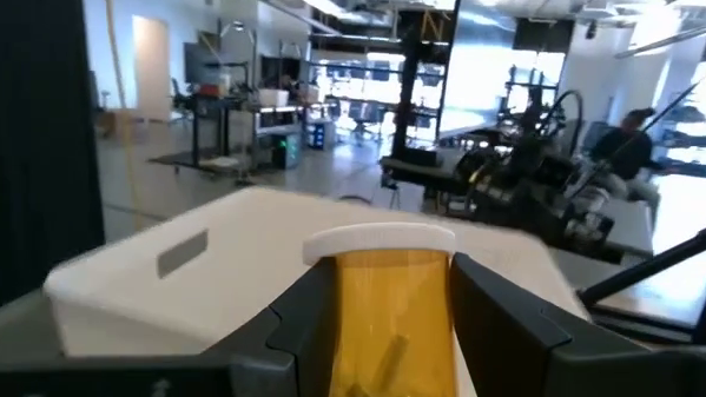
Looking at this photo, would you say the white cap at pixel [378, 240] is nearer to the camera than the surface at [184, 15]?
yes

Looking at this photo, would you say the surface at [132, 331] is nearer to the camera than the surface at [360, 17]?
yes

Looking at this photo, would you say the surface at [447, 57] is nearer to the camera than the surface at [106, 67]?
yes

